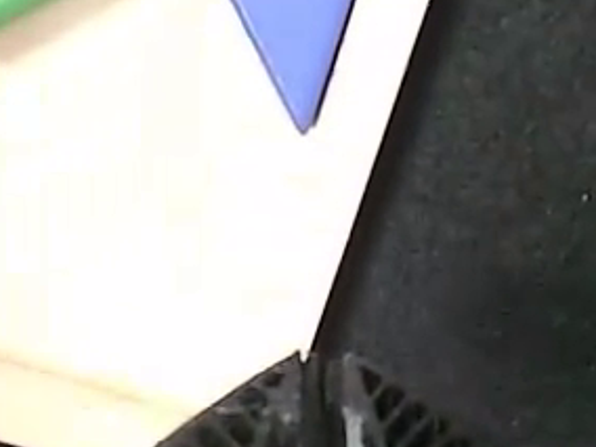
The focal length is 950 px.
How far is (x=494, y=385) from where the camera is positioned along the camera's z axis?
6.32 inches

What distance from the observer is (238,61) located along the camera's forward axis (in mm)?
151

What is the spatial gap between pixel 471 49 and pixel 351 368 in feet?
0.18

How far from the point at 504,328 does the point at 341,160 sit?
0.04m

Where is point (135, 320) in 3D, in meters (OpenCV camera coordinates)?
(-0.027, 0.016, 0.161)

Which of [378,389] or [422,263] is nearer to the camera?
[378,389]

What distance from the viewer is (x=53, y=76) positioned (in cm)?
15.3

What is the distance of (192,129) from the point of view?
0.504ft

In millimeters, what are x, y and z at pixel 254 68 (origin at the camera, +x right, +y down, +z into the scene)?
(-7, -24, 151)

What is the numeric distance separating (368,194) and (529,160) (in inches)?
1.05

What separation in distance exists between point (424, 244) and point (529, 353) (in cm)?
2.7

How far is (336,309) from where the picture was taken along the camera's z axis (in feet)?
0.52

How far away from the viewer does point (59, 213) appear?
158 mm

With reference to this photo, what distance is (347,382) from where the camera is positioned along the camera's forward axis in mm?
127

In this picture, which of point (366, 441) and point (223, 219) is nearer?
point (366, 441)

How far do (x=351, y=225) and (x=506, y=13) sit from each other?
1.63 inches

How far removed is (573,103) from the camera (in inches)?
5.83

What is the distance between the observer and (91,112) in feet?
0.50

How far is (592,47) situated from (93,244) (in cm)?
8.6

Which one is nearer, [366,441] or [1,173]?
[366,441]

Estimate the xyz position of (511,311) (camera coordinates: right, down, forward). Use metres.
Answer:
(0.036, 0.015, 0.157)
